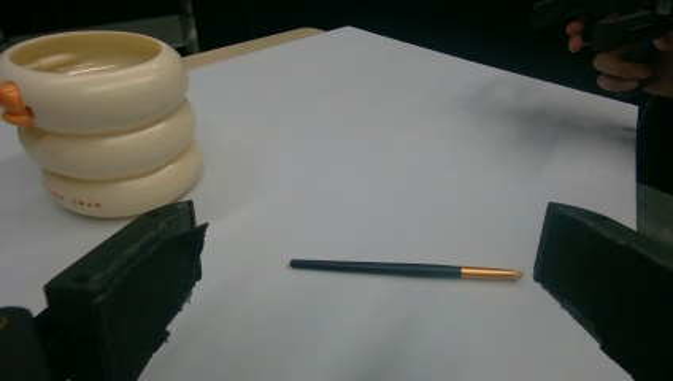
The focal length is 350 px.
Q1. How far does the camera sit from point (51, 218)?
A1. 23.3 centimetres

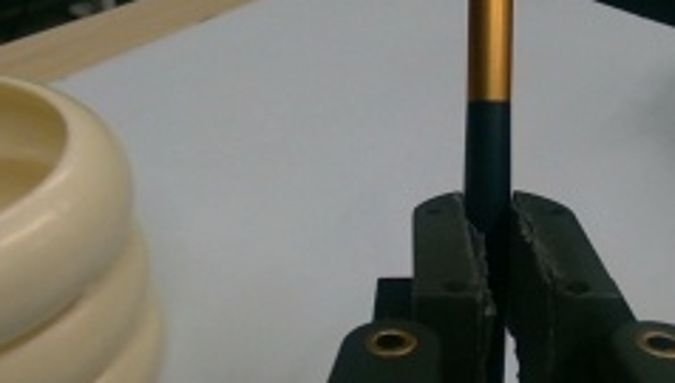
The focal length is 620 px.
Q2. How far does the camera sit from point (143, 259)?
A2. 21.2 centimetres

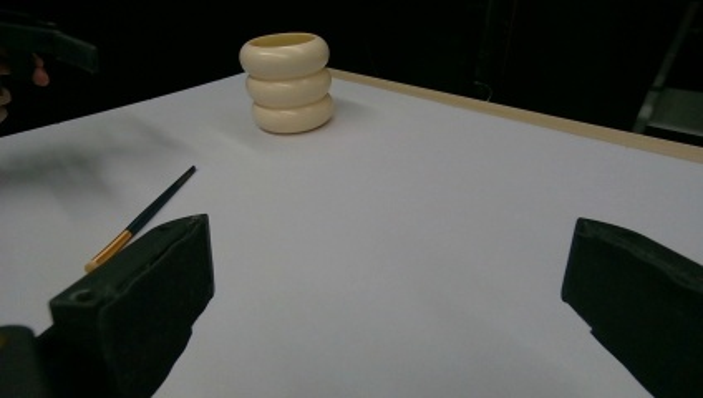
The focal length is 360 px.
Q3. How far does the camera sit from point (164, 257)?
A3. 6.8 centimetres

